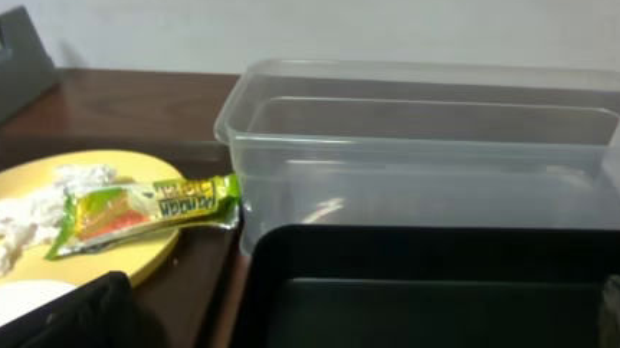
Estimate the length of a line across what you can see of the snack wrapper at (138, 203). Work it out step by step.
Real size ≈ 3.7 cm
Edge pixels: (135, 184), (144, 233)
Size in pixels = √((144 - 135)² + (233 - 184)²) = 50 px
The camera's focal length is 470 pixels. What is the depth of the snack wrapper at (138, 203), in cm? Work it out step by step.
Depth = focal length · real size / size in pixels = 470 · 3.7 / 50 = 34.8 cm
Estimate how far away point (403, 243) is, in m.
0.305
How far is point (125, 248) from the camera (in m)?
0.324
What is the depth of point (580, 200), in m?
0.312
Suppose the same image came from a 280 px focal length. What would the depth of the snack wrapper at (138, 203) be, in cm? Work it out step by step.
Depth = focal length · real size / size in pixels = 280 · 3.7 / 50 = 20.7 cm
